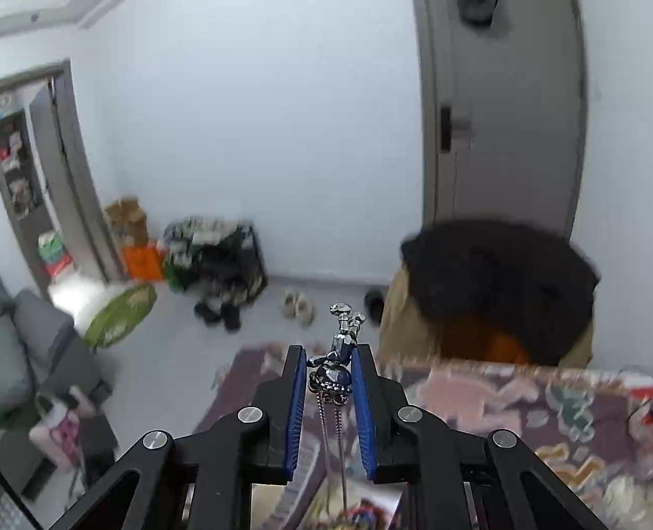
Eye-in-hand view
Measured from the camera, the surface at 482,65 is 1.1 meters away.
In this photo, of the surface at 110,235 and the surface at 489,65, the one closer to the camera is the surface at 489,65.
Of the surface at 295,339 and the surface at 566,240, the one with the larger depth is the surface at 295,339.
